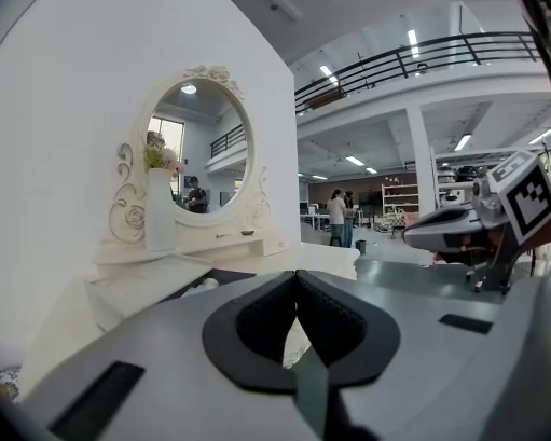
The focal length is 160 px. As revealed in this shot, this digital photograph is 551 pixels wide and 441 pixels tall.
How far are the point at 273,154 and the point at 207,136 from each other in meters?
0.359

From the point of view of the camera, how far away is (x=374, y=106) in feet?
6.279

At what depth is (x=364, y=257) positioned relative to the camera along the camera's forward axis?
3.091m

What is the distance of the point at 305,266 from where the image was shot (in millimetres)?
553

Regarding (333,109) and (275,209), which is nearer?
(275,209)

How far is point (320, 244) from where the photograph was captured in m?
1.565

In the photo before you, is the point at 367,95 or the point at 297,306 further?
the point at 367,95

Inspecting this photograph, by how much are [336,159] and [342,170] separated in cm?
50.7

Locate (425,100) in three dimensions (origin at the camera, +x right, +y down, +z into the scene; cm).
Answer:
(207.9, -161.9, 130.9)

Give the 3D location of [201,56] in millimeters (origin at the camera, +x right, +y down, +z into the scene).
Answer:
(-348, -679, 460)

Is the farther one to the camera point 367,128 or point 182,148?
point 367,128

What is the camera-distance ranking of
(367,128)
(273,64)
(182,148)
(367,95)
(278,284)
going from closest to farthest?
(278,284) → (182,148) → (273,64) → (367,95) → (367,128)

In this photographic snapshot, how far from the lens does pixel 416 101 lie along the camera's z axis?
1.409 m

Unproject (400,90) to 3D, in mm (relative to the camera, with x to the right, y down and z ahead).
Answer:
(1833, -1897, 1497)

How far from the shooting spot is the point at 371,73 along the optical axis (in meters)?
2.044

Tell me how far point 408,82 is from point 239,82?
8.589 feet

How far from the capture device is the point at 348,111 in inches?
89.51

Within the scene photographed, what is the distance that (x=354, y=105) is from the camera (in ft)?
6.988

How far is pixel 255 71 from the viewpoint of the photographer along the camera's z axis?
684 mm

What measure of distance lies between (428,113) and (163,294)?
11.211 ft

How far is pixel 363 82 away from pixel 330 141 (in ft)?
4.932

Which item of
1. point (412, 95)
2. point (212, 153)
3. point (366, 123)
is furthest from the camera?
point (366, 123)

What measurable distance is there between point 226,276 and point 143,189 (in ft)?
1.233
